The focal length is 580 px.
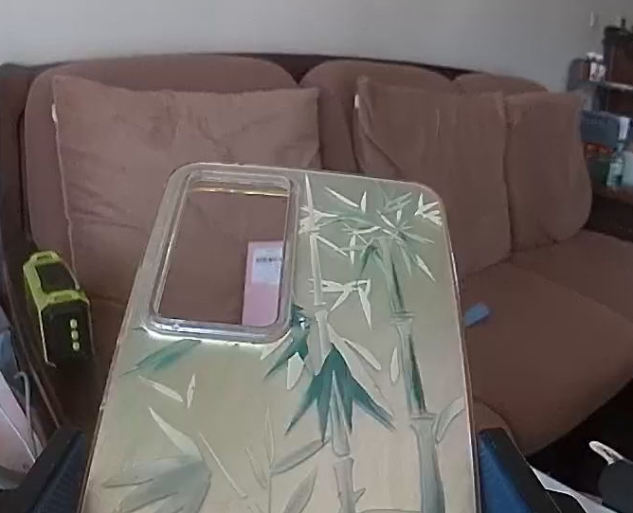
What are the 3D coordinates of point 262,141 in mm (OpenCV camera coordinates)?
(-100, -220, 1100)

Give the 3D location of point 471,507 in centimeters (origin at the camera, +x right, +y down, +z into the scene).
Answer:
(2.9, 4.6, 10.0)

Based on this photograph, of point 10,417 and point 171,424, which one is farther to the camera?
point 10,417

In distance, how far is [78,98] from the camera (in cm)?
90.9

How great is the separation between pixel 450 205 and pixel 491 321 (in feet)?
1.15

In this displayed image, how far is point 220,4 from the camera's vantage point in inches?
49.57

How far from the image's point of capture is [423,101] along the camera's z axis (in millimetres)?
1421

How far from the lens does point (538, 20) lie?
2158 millimetres

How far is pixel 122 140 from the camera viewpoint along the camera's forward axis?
927mm

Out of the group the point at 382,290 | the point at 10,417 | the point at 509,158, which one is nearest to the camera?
the point at 382,290

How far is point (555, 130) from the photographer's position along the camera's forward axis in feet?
5.79

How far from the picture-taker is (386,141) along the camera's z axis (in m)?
1.34

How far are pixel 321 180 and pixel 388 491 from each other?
8.4 centimetres

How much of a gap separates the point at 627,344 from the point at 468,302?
0.41 m

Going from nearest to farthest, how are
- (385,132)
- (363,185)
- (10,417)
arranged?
1. (363,185)
2. (10,417)
3. (385,132)

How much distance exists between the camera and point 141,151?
3.088 feet

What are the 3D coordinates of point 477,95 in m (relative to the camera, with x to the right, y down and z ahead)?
(0.452, -0.453, 1.561)

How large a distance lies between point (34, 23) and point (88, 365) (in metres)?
0.75

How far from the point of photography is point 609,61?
8.383 ft

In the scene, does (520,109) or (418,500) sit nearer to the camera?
(418,500)

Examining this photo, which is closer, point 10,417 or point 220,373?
point 220,373

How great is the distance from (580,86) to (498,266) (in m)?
1.46

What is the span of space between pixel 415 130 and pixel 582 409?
751mm
